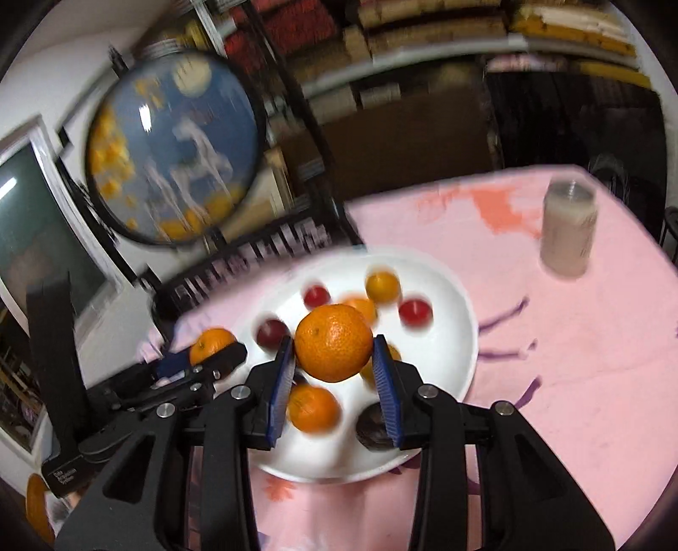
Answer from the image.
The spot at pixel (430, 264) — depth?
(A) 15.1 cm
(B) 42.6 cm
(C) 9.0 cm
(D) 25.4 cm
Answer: (D)
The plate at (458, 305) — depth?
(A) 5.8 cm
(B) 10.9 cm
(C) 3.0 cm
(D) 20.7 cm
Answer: (D)
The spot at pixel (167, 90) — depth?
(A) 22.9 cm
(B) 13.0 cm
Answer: (A)
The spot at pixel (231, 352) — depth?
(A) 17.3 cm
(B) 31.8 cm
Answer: (A)
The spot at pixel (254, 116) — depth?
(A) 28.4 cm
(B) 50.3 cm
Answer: (A)
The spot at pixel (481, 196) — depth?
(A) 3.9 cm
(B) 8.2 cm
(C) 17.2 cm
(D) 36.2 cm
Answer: (D)
